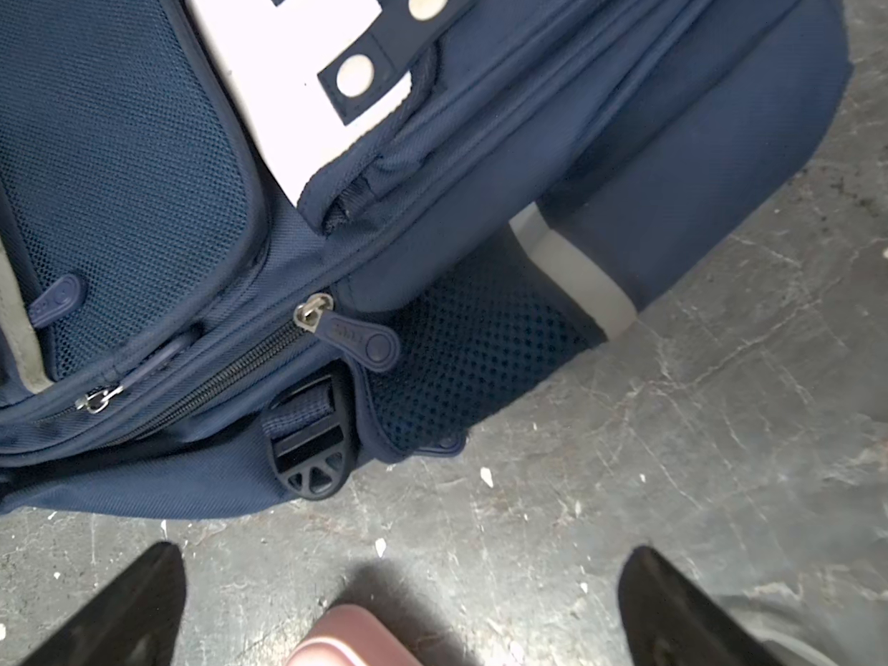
hand lateral shift for the buckle at pixel (312, 457)	0.029 m to the left
gripper advance to level with the buckle at pixel (312, 457)	0.056 m
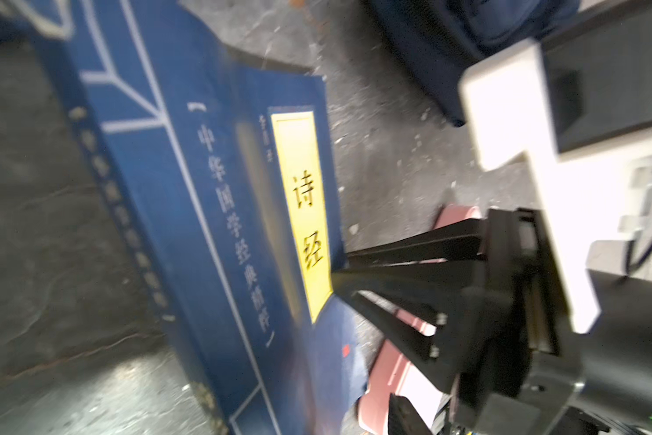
hand lateral shift for the yellow label at pixel (293, 127)	0.014 m to the left
gripper advance to level with the yellow label at pixel (293, 127)	0.081 m
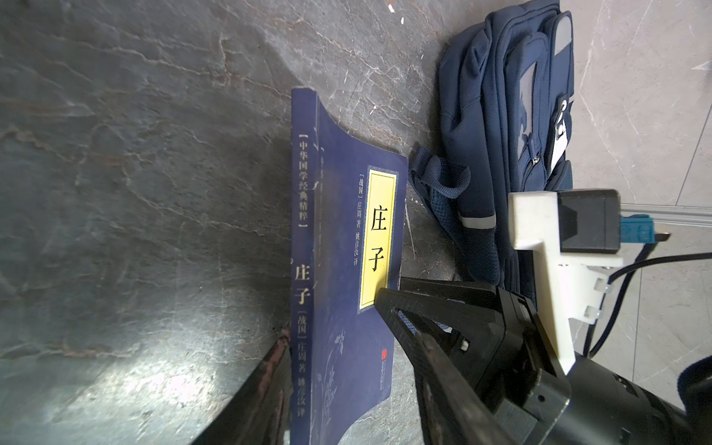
hand lateral shift for the yellow label at pixel (382, 181)	0.020 m to the right
gripper advance to level with the navy book at pixel (349, 177)	0.068 m
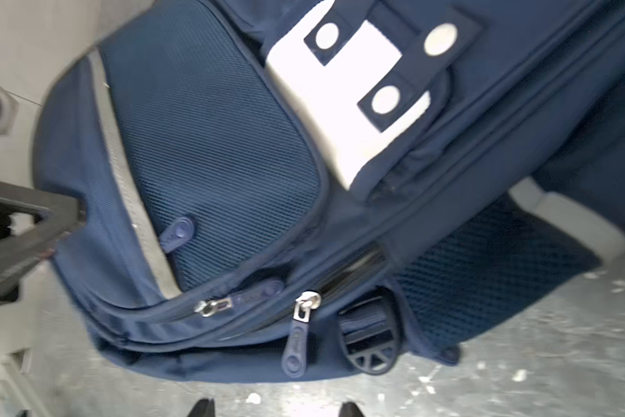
hand lateral shift for the strap at pixel (578, 220)	0.127 m to the right
gripper advance to level with the strap at pixel (578, 220)	0.057 m
